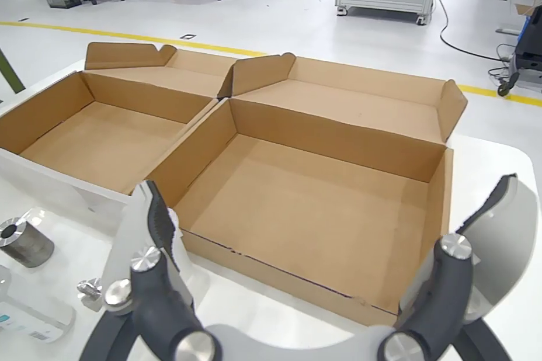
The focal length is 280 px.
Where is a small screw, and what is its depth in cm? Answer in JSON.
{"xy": [87, 285], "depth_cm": 24.5}
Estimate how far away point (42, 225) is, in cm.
35.1
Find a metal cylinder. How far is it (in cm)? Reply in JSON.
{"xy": [23, 242], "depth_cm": 29.0}
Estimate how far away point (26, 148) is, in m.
0.453
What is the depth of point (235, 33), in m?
2.459
